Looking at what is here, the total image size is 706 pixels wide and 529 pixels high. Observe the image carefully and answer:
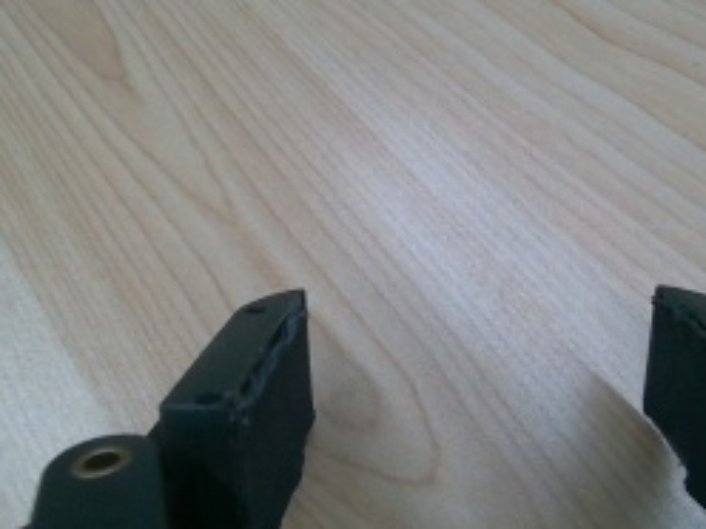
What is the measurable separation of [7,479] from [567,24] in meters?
0.162

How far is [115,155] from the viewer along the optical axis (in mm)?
145

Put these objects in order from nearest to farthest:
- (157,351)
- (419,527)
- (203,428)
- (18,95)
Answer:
(203,428), (419,527), (157,351), (18,95)

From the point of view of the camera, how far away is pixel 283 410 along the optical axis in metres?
0.077

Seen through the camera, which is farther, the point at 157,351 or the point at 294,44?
the point at 294,44

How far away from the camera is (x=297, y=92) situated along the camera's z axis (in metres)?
0.153

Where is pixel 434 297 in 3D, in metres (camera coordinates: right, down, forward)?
(0.016, 0.006, 0.121)

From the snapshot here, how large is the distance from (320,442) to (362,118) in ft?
0.254

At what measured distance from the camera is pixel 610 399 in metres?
0.107

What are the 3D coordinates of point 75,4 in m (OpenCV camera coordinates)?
(-0.072, -0.069, 0.175)

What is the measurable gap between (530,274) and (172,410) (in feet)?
0.264

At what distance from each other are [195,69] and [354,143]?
46 mm

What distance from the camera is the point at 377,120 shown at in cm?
14.7

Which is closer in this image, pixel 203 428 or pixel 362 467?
pixel 203 428

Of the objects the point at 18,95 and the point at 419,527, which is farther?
the point at 18,95

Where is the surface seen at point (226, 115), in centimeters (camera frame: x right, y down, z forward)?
(-2.9, -3.5, 15.0)

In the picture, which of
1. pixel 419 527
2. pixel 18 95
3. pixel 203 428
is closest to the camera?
pixel 203 428

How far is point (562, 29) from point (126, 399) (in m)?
0.138

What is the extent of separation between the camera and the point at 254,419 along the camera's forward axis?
0.067 meters

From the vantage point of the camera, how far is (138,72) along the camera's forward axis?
0.524ft

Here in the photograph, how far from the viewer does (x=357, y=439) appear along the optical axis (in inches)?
4.18

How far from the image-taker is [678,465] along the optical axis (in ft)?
0.326

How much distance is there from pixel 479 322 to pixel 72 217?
87 millimetres
